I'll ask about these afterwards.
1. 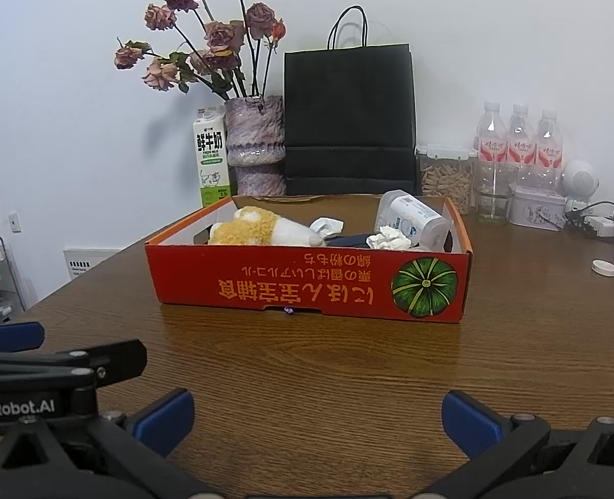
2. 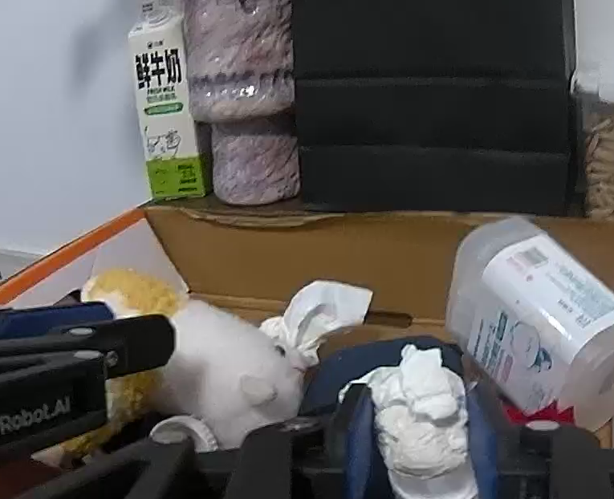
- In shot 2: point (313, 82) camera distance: 54.7 cm
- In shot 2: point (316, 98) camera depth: 55.1 cm
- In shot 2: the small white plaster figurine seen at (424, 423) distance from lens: 13.8 cm
